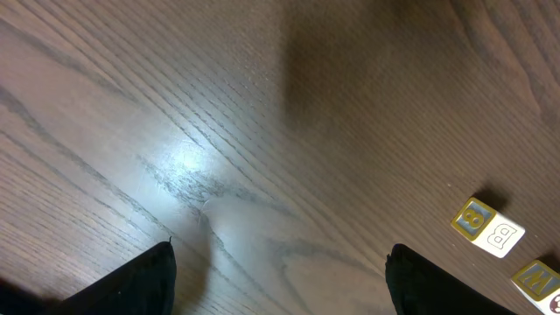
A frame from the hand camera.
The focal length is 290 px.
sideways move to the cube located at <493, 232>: right by 15.8 cm
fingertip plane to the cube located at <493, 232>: 9.4 cm
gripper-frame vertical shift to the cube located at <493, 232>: down by 7.0 cm
